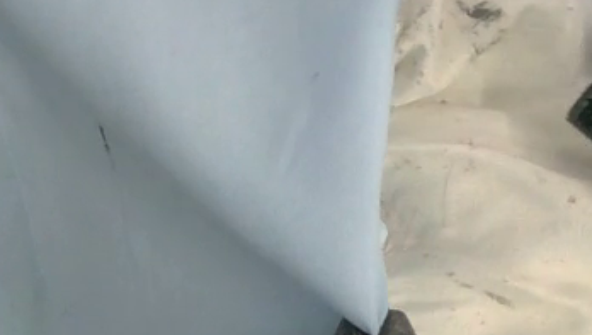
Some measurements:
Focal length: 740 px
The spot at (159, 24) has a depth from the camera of 18 cm.
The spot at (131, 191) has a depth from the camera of 18 cm.
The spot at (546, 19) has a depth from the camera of 19 cm.
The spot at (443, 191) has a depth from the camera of 18 cm.
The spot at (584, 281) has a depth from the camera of 18 cm.
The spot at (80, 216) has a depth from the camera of 20 cm.
